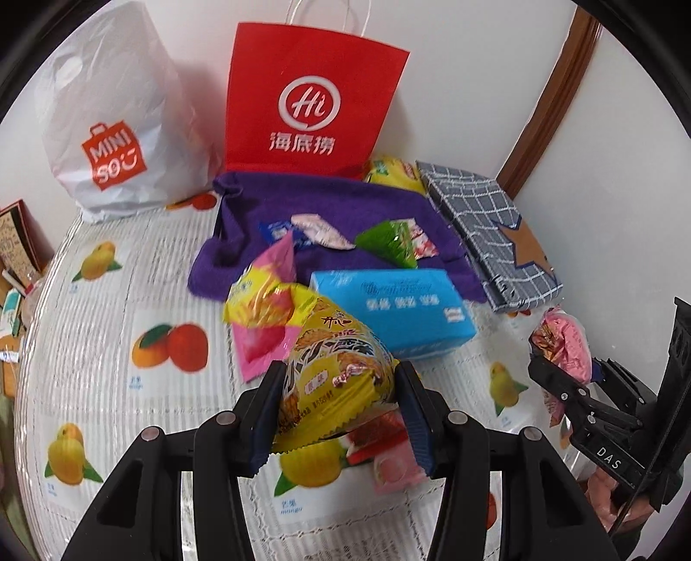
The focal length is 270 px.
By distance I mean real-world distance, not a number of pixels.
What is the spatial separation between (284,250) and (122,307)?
0.640 feet

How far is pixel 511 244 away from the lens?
45.3cm

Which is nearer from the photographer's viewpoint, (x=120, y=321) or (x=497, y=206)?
(x=120, y=321)

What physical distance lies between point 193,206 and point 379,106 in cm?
30.5

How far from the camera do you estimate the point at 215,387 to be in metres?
0.20

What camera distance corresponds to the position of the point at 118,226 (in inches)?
10.70

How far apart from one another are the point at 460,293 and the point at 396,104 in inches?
14.70

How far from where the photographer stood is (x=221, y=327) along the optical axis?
23.9 cm

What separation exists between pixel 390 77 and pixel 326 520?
492 millimetres

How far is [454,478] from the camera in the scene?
5.2 cm

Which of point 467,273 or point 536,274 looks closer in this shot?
point 467,273

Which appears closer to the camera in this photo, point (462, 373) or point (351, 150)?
point (462, 373)

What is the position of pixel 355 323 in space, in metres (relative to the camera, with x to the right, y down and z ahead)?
(0.006, 0.010, 0.119)

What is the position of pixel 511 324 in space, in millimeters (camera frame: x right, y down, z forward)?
(263, 38, 347)

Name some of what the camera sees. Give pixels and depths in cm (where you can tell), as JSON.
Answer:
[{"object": "purple cloth", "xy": [346, 203], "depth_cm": 40.4}, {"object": "white Miniso bag", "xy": [112, 130]}, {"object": "red paper bag", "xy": [311, 104], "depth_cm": 28.4}, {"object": "yellow snack packet", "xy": [333, 376], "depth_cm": 8.9}, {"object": "yellow-and-pink bag", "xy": [264, 311], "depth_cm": 19.2}, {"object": "blue tissue pack", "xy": [389, 307], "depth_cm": 22.7}]

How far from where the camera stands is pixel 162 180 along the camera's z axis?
10.75 inches

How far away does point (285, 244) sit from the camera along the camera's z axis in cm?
21.6

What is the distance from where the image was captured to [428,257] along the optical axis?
0.37 m
